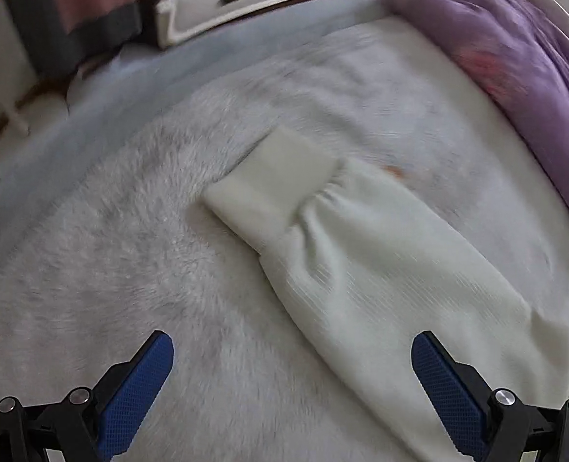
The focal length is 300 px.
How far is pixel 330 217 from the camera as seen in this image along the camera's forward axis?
217 millimetres

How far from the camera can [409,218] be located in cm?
23.1

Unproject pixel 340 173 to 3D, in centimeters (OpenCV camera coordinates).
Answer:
(4.4, -4.6, 23.2)

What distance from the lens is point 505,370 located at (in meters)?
0.200

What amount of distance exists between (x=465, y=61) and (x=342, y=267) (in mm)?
381

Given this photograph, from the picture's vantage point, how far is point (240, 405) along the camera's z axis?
0.166 metres

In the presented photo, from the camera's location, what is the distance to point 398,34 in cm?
33.2

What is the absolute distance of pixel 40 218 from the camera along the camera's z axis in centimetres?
17.9

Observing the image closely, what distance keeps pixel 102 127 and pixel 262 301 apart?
0.661 ft

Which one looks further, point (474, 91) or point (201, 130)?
point (474, 91)

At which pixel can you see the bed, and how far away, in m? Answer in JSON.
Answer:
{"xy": [74, 287], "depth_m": 0.169}

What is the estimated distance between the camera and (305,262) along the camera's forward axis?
202mm

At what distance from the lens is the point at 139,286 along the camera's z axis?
17.9 centimetres

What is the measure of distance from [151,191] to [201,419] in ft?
0.532

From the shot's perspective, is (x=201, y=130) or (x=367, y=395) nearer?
(x=367, y=395)

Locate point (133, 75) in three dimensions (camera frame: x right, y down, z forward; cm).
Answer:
(-14.8, -15.5, 23.6)

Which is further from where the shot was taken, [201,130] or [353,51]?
[353,51]

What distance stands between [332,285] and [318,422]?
0.097 meters
